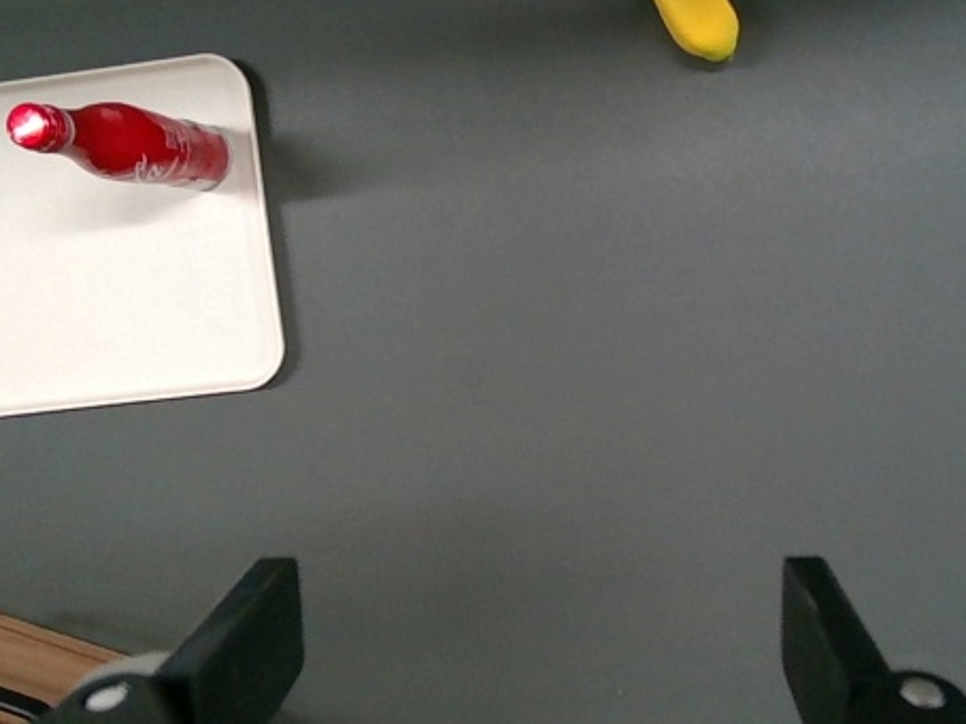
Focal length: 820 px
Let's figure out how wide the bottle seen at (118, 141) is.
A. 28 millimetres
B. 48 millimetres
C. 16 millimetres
B
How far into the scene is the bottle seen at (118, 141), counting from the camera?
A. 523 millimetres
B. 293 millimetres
A
